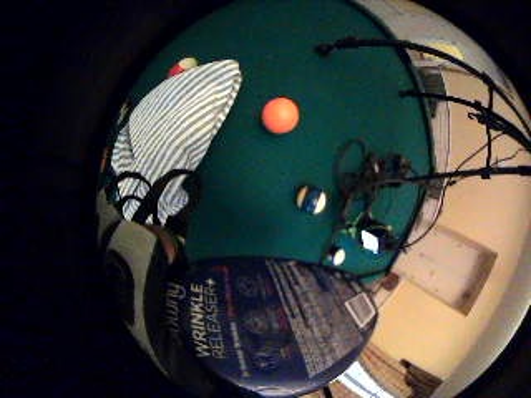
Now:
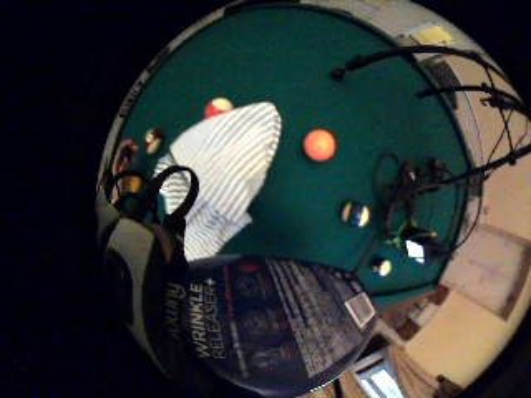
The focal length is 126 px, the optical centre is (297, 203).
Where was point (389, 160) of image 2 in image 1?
[355, 147]
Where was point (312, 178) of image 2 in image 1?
[268, 153]
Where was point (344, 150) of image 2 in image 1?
[309, 129]
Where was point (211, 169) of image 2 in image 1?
[153, 134]
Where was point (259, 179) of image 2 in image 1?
[200, 148]
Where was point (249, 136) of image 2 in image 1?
[201, 96]
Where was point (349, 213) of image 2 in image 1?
[304, 197]
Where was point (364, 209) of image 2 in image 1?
[321, 196]
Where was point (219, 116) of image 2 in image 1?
[180, 74]
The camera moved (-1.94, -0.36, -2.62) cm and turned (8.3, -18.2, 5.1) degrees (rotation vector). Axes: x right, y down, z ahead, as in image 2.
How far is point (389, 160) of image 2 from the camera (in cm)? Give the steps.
Match in image 1: (355, 147)
Lens distortion: too large to triangulate
Depth ≈ 28.2 cm
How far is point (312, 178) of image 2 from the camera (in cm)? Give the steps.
Match in image 1: (268, 153)
Lens distortion: small
Corrected for the turn = (268, 153) rotated by (-8.3, 18.2, -5.1) degrees = (306, 175)
Parallax in x = 306 - 312 = -6 px, too small to triangulate
Depth ≈ 25.4 cm
